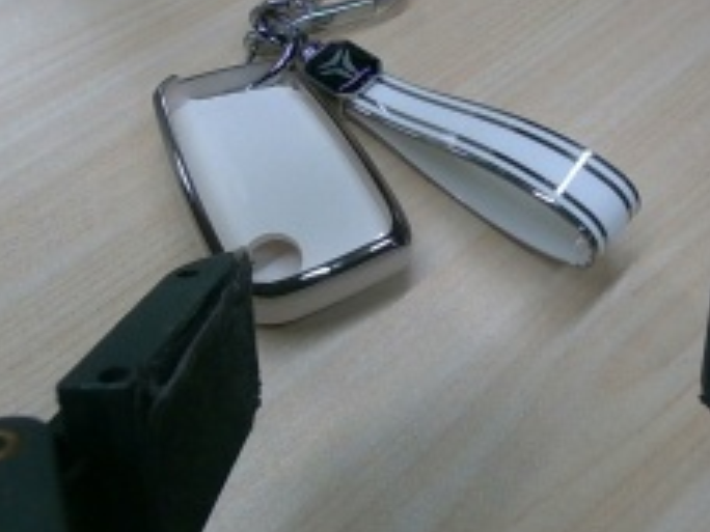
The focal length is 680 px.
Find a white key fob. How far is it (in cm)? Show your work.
Position in the image: (291, 197)
Edges: (198, 217), (351, 140)
Apparent size = √((351 − 198)² + (217 − 140)²) = 171 px
Physical size ≈ 3.7 cm
Depth = focal length × physical size / apparent size = 680 × 3.7 / 171 = 14.7 cm
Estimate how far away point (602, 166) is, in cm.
14.2
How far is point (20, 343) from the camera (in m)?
0.140
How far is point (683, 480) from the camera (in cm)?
13.0
